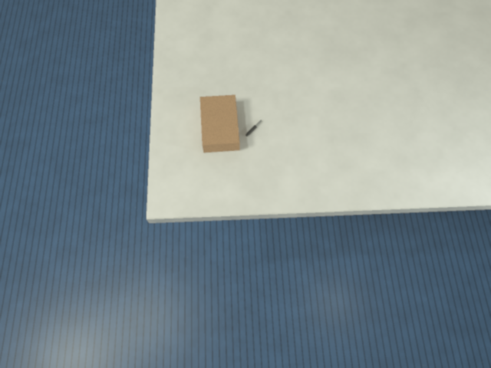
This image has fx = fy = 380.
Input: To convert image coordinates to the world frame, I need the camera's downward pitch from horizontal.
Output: 69°
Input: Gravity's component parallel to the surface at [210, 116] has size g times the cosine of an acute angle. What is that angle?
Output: 90°
